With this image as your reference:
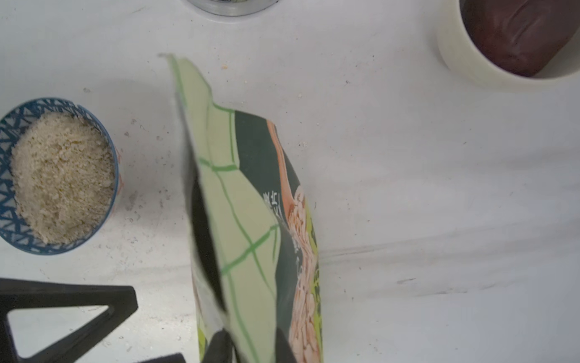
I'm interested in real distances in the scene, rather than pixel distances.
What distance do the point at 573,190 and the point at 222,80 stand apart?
33.2 cm

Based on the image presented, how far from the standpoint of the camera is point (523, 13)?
0.727ft

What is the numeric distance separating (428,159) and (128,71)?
0.300 meters

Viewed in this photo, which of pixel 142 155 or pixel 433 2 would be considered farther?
pixel 433 2

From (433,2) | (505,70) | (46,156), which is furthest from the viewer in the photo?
(433,2)

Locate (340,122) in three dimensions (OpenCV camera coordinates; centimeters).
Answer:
(4.6, -5.2, 27.7)

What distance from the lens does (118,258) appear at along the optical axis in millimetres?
252

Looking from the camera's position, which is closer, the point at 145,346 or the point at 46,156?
the point at 46,156

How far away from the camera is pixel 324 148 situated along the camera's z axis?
275mm

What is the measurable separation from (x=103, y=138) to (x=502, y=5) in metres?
0.320

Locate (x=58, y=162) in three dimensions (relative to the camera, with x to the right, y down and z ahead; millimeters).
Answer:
(-185, -14, 200)

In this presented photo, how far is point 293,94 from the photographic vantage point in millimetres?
275

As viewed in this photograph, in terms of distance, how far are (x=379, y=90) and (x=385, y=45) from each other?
0.041 m

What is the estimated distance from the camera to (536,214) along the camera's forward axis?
288 mm

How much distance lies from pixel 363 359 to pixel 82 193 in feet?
0.914

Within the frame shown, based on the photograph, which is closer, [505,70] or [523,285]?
[505,70]

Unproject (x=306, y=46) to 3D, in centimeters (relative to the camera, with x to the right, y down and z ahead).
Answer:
(1.4, -12.2, 27.9)

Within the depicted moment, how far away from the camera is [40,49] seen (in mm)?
256

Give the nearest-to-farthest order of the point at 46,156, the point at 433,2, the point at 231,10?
the point at 46,156
the point at 231,10
the point at 433,2

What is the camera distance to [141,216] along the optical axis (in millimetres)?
256

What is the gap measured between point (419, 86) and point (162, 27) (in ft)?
0.841

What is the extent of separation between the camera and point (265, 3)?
0.889 feet

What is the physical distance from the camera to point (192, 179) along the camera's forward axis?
0.078 m
